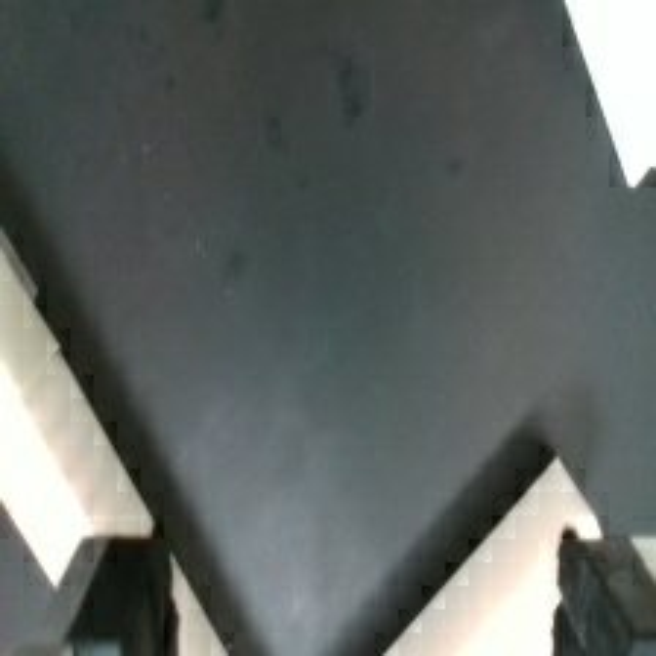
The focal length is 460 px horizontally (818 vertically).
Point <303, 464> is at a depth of 20.3 centimetres.
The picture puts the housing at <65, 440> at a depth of 17.8 centimetres.
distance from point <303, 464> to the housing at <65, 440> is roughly 9.3 centimetres
